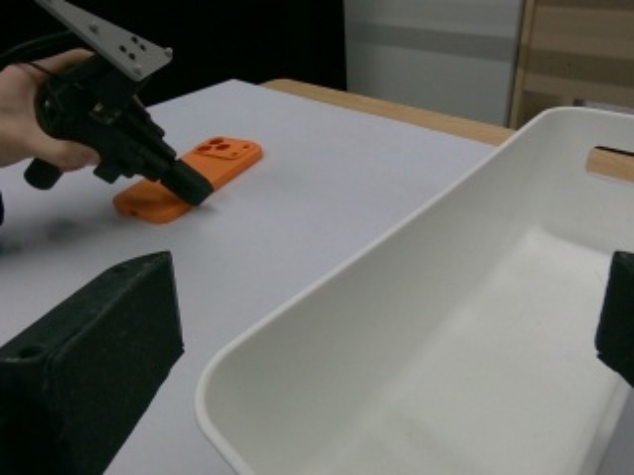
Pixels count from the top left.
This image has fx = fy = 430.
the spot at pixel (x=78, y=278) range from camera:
336 mm
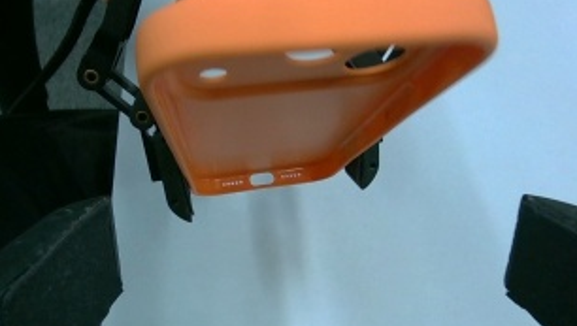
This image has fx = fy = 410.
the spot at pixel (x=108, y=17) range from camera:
136 mm
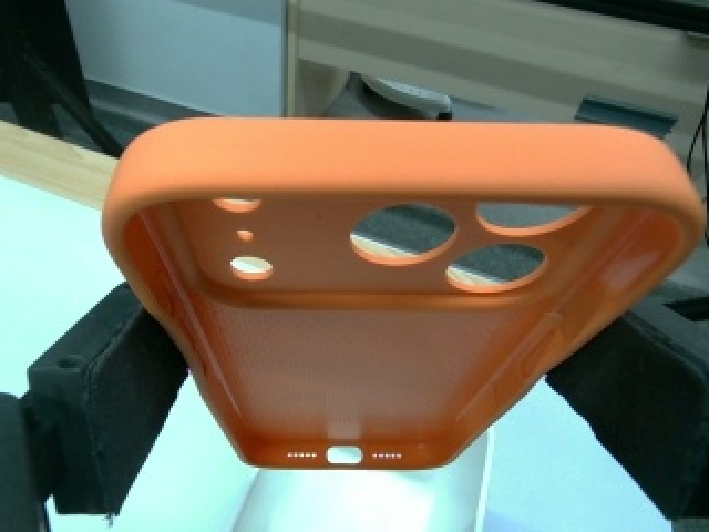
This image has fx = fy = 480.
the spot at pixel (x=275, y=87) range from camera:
1417 mm
